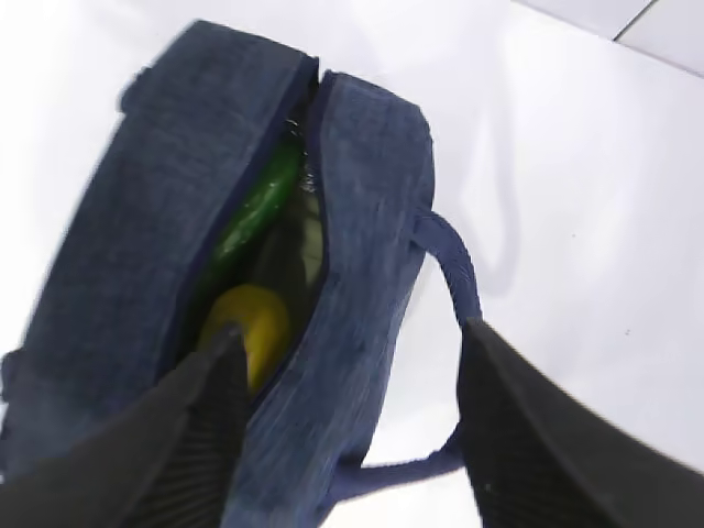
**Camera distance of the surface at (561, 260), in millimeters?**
384 mm

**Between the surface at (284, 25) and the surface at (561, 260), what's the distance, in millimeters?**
266 mm

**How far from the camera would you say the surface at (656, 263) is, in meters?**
0.382 m

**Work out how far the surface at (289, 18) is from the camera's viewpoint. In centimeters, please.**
40.7 cm

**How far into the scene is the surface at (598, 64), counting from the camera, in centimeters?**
39.5 cm

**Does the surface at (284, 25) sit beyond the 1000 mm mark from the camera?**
nope

